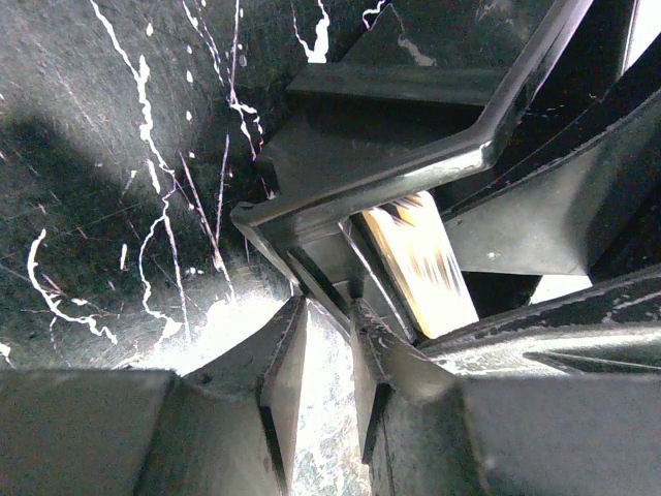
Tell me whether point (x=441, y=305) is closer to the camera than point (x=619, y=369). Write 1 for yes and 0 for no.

0

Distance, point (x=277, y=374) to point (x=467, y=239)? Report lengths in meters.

I get 0.097 m.

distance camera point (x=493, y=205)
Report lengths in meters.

I'd estimate 0.138 m.

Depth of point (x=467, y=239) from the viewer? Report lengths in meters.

It's about 0.149 m away.

